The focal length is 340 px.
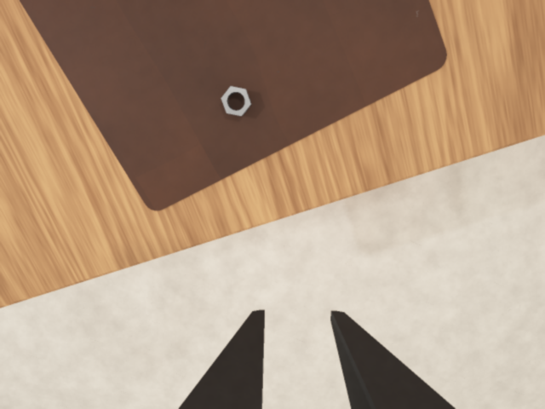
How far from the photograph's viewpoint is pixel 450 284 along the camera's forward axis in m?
0.978

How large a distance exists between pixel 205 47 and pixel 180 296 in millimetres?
901

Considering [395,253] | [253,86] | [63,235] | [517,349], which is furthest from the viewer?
[517,349]

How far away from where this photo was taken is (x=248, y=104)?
0.677 feet

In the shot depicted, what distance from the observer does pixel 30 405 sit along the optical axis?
109.9 centimetres

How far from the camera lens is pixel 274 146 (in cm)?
22.1

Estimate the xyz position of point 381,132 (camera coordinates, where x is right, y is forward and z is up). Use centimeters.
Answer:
(7.1, 21.9, 4.7)

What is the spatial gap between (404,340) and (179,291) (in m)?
0.693

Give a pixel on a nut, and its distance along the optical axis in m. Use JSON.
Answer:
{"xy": [226, 100], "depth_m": 0.206}

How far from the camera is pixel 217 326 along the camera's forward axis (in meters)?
1.020

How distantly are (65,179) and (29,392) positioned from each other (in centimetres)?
123.9

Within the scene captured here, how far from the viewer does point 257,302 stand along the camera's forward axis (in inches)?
39.29

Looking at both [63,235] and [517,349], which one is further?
[517,349]

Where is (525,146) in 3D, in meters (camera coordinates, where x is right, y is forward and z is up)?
(0.659, 0.877, 0.152)

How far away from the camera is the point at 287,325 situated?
1017mm

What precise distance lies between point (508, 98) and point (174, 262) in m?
0.901

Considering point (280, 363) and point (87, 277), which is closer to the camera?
point (87, 277)

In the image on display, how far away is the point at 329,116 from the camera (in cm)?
21.6
